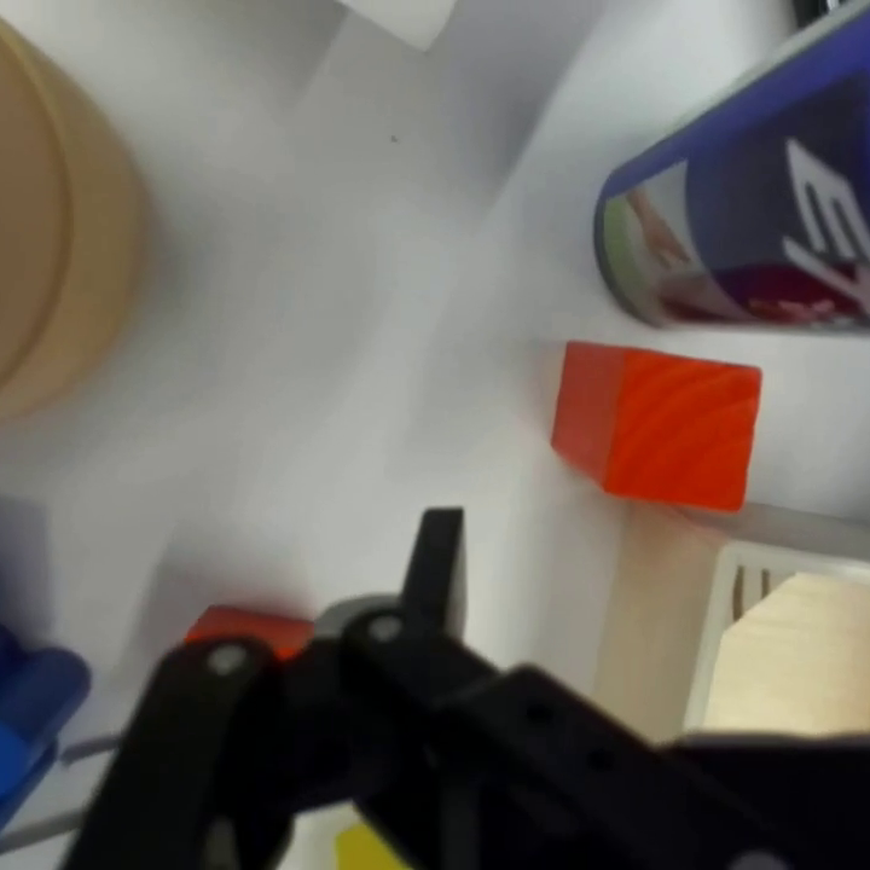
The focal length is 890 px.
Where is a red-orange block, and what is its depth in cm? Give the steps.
Pixel: (657, 409)
Edges: (643, 499), (665, 354)
Apparent size = sqrt((665 - 643)^2 + (499 - 354)^2) = 147 px
Physical size ≈ 2.9 cm
Distance from the camera = focal length * physical size / apparent size = 890 * 2.9 / 147 = 17.6 cm
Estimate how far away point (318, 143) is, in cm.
21.3
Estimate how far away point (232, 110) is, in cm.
20.9
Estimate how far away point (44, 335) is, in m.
0.160
